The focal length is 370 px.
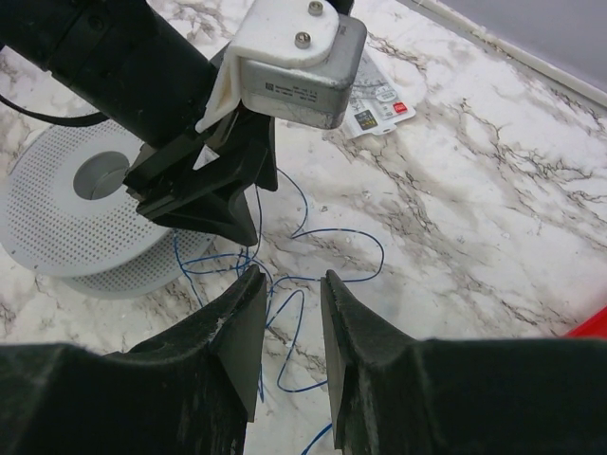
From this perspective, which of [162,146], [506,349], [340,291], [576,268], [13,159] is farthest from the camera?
[13,159]

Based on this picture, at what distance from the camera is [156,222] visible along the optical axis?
23.4 cm

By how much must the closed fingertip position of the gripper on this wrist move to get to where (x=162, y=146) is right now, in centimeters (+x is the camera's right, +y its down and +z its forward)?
(-6.6, -6.1, 3.6)

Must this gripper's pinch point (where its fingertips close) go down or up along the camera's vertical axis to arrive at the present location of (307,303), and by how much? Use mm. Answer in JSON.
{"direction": "down", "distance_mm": 46}

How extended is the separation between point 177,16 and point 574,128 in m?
0.55

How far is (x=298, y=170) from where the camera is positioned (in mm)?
397

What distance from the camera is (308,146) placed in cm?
40.9

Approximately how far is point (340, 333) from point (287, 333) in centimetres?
24.6

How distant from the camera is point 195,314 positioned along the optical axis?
0.318ft

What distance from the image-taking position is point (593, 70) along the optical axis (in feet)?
1.32

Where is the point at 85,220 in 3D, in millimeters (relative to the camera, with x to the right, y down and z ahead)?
(-190, -8, 317)

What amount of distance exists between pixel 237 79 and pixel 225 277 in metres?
0.24

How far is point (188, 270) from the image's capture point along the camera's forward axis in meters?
0.36

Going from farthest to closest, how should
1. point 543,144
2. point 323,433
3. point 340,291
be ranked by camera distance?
1. point 543,144
2. point 323,433
3. point 340,291

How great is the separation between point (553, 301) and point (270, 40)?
30.7cm

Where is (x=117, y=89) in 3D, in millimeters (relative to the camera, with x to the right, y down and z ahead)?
(-87, -65, 169)

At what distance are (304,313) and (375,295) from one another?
6.3 centimetres

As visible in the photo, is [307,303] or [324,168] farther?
[324,168]

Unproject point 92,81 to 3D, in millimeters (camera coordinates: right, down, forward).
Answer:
(-97, -67, 166)

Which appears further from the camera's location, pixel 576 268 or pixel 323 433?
pixel 576 268

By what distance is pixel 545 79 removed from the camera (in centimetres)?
41.4

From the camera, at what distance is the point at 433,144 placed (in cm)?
39.1

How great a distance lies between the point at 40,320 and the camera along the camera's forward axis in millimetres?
353

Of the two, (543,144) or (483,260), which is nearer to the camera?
(483,260)

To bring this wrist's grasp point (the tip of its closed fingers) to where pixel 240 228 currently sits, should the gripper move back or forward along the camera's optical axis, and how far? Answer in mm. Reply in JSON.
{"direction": "forward", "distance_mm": 100}

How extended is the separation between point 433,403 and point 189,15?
645 millimetres

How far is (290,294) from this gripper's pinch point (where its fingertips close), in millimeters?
190
